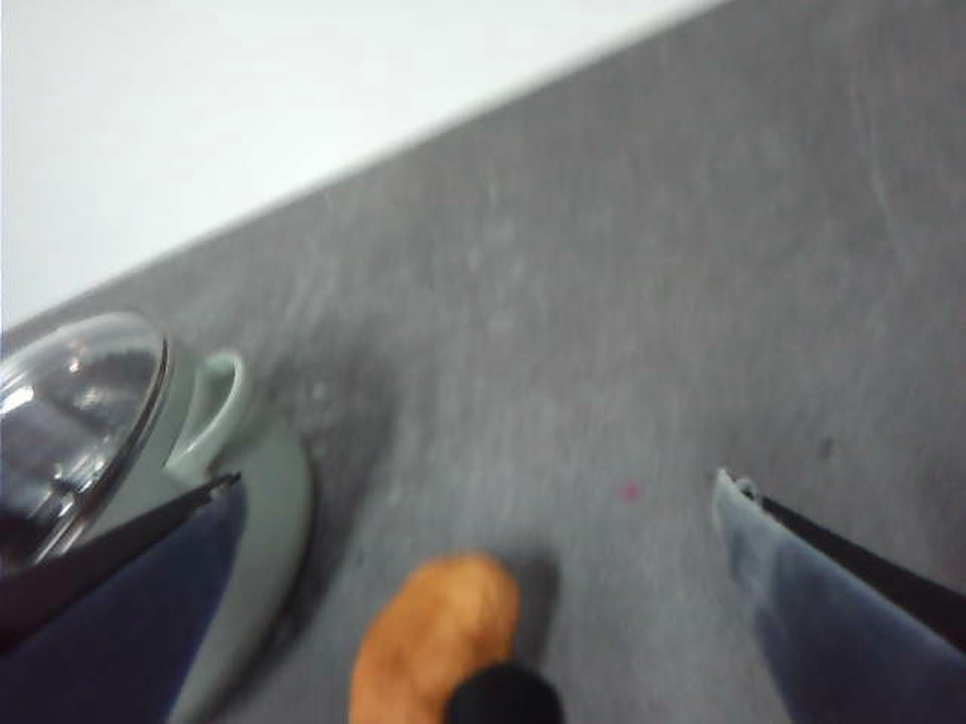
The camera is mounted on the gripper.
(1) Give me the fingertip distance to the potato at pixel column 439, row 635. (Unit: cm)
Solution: roughly 16.4 centimetres
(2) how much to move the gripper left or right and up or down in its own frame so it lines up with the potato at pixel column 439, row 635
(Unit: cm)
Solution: Shift 2.2 centimetres to the left and 12.9 centimetres down.
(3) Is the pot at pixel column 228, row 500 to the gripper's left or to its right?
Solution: Left, as far as I can tell.
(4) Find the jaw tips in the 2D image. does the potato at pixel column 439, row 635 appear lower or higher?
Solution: In the 2D image, the potato at pixel column 439, row 635 appears lower than the jaw tips.
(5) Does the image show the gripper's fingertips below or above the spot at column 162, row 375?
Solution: In the image, the gripper's fingertips are below the spot at column 162, row 375.
